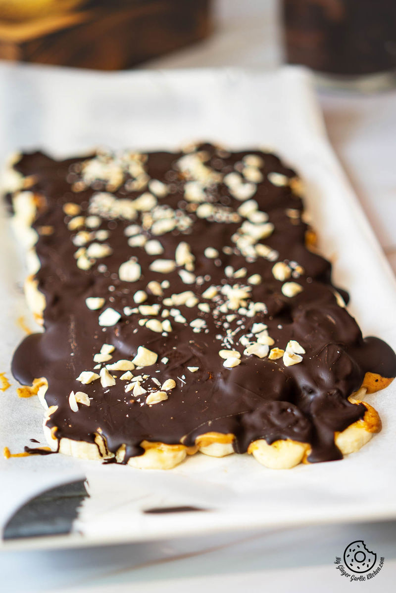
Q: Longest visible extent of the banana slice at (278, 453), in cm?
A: 2.9 cm.
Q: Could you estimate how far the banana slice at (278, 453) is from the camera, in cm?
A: 44.5 cm.
